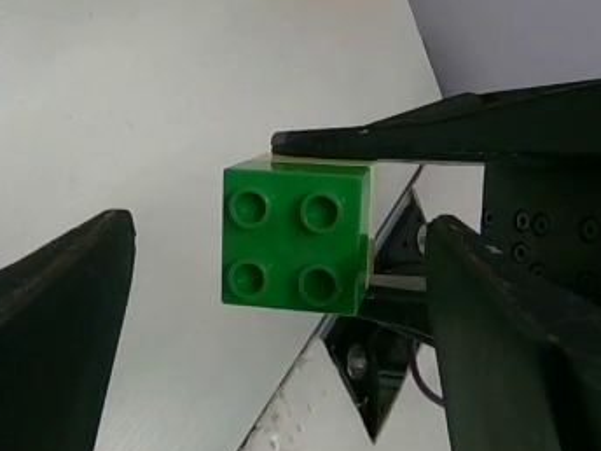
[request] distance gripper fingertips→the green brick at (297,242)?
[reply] 6 mm
